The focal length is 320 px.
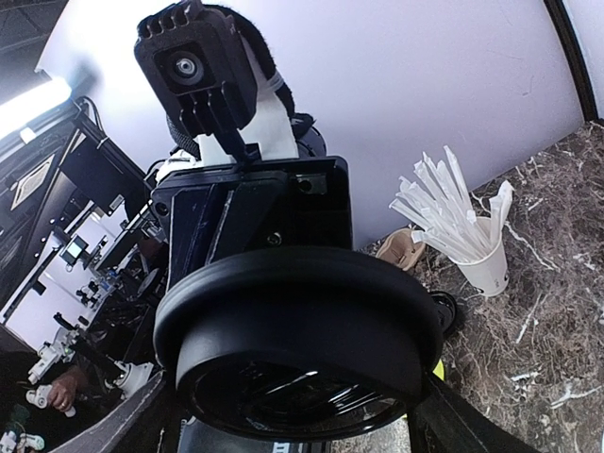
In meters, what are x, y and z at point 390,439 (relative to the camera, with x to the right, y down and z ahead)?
(0.143, 0.313, 0.393)

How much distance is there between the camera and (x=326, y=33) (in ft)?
1.750

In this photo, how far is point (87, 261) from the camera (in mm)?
3009

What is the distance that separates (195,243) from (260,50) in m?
0.081

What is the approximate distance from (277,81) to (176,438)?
0.144m

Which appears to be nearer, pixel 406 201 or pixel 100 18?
pixel 406 201

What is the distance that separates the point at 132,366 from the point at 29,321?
252.1 cm

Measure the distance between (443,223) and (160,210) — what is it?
1.087 ft

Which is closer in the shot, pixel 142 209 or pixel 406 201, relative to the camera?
pixel 406 201

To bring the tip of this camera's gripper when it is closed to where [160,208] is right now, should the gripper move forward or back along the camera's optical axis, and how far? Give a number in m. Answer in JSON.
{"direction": "forward", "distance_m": 0.064}

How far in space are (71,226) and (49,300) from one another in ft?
2.813

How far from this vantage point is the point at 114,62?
23.42 inches

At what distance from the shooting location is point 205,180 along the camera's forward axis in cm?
14.4

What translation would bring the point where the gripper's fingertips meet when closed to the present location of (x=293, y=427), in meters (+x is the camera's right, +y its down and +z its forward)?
(0.000, 0.018, 0.005)

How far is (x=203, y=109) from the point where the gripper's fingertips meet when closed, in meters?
0.105

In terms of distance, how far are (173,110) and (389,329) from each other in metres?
0.108

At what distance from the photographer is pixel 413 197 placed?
0.393 meters

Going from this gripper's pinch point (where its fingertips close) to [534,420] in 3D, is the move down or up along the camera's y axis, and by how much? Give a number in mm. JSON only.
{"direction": "down", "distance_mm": 187}

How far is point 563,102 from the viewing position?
51.4 cm

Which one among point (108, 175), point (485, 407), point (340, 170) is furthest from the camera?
point (108, 175)

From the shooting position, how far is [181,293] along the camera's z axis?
7.6cm

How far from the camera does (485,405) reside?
0.335m

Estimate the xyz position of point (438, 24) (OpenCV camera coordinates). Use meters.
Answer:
(0.275, -0.384, 0.487)

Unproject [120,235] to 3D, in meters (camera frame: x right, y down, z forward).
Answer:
(-0.567, 0.027, 0.958)

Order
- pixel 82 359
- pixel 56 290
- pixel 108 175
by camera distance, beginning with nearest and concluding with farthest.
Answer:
pixel 108 175 → pixel 82 359 → pixel 56 290

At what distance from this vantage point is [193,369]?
0.072 m

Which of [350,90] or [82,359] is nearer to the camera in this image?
[350,90]
